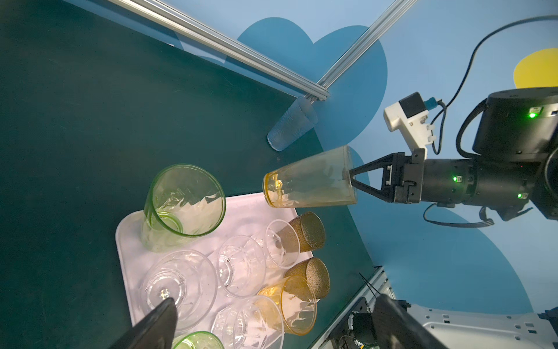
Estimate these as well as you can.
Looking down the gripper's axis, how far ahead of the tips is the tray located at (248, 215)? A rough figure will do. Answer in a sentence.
The gripper's remaining advance to be level with the tray is 29 cm.
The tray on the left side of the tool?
yes
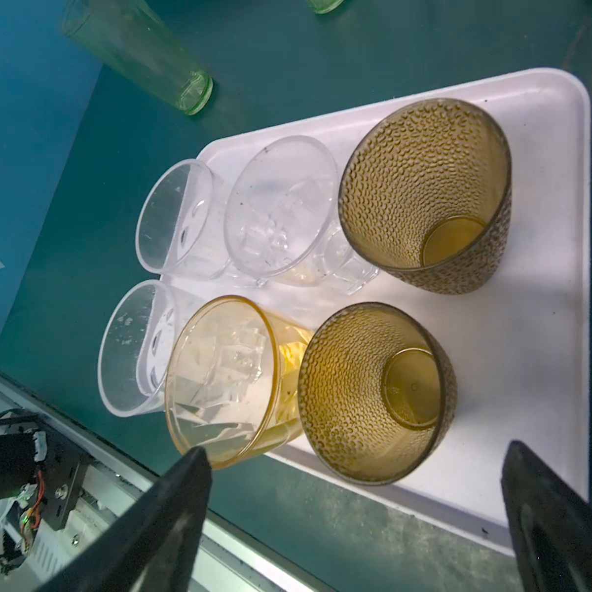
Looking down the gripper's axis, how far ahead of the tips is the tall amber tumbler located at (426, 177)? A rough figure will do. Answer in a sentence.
The gripper's remaining advance to be level with the tall amber tumbler located at (426, 177) is 14 cm.
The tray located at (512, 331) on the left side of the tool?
no
